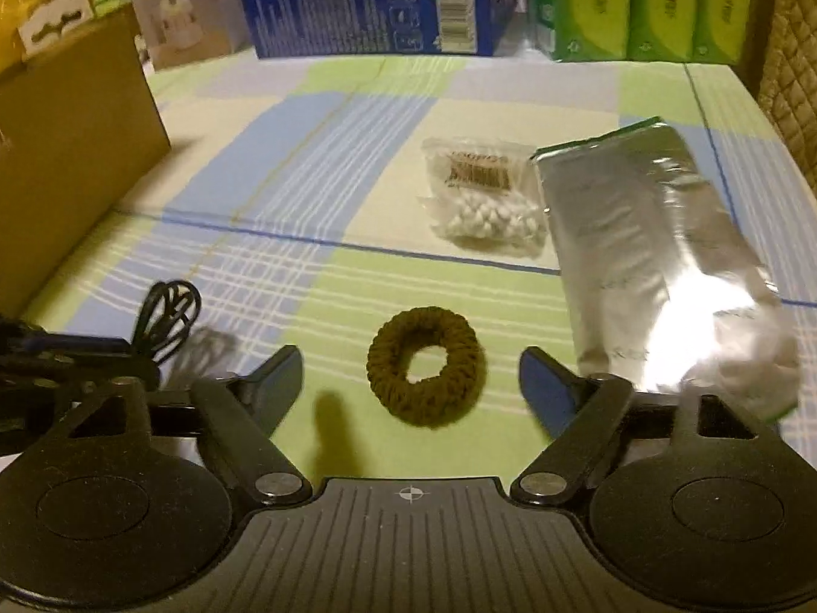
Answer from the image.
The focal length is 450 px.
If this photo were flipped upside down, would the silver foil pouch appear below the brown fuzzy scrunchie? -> yes
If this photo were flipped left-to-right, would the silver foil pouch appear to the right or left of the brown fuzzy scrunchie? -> left
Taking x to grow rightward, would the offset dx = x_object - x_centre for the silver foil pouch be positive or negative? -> positive
